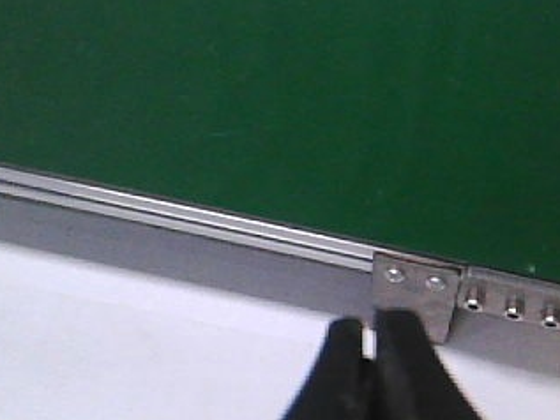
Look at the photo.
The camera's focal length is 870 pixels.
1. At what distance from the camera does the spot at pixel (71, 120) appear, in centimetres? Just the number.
35.3
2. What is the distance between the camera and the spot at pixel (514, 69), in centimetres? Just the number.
35.5
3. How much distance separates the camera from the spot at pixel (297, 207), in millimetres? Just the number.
329
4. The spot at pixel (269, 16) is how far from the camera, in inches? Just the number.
14.8
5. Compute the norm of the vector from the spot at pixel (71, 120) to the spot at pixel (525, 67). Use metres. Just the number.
0.186
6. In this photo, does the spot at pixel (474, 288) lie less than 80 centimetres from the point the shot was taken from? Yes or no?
Yes
